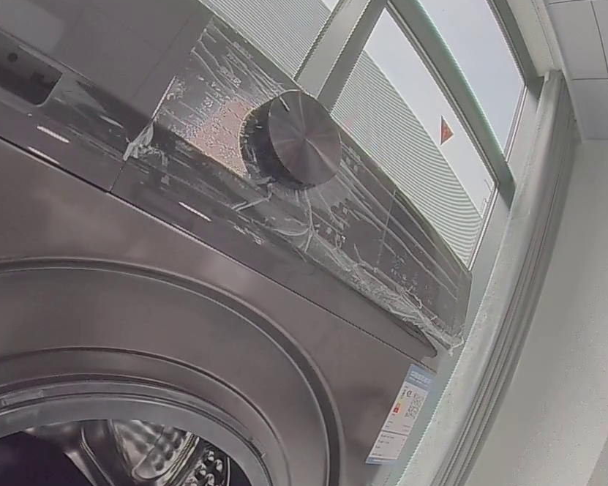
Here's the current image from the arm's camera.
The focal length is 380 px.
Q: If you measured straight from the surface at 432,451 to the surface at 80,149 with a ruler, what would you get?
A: Approx. 1982 millimetres
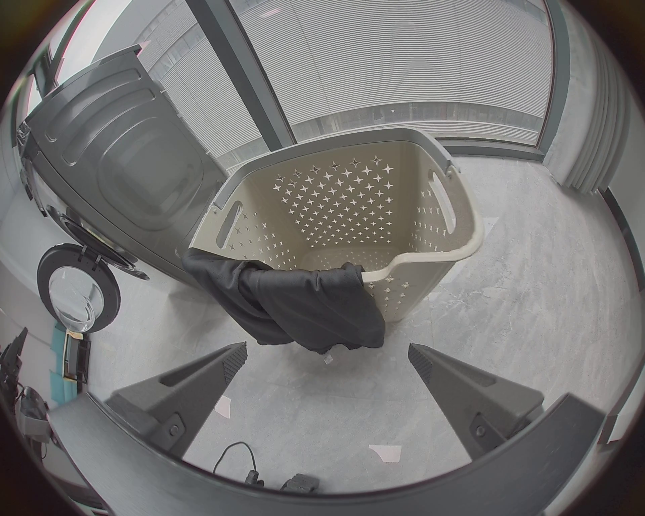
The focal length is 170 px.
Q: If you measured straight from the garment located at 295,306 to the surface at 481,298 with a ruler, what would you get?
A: Approx. 488 millimetres
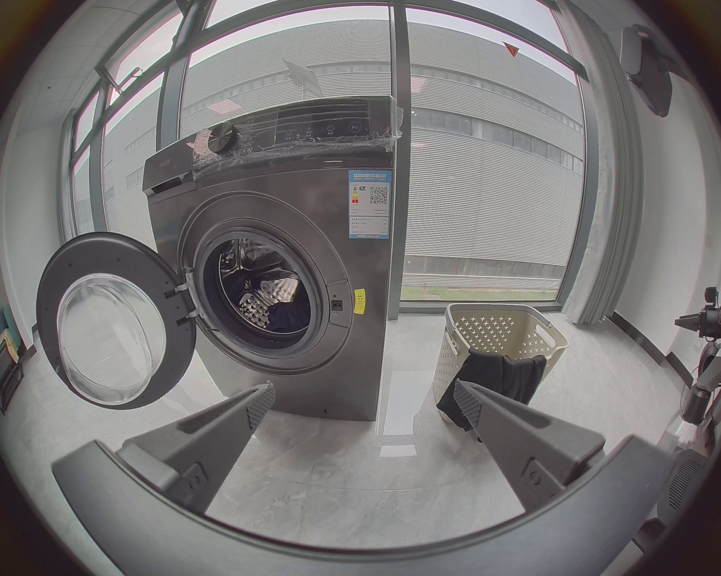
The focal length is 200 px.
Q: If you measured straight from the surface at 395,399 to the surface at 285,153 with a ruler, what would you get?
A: Approx. 794 millimetres
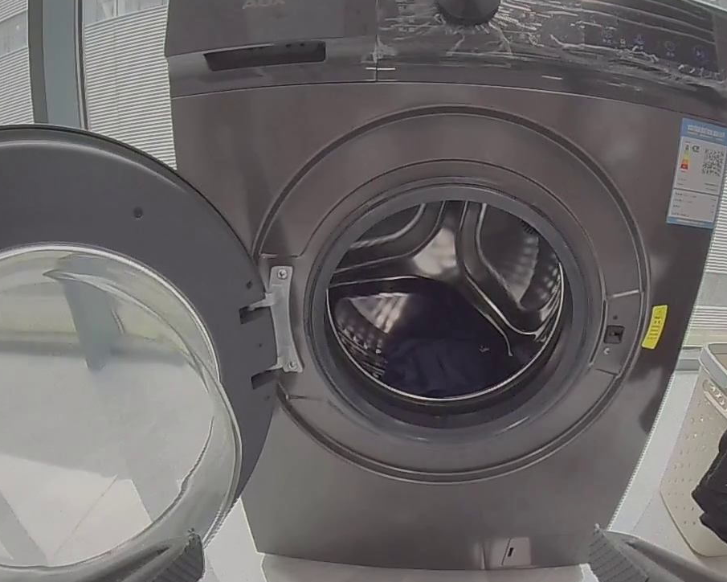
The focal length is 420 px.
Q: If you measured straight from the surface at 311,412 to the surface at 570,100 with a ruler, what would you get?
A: Approx. 458 millimetres
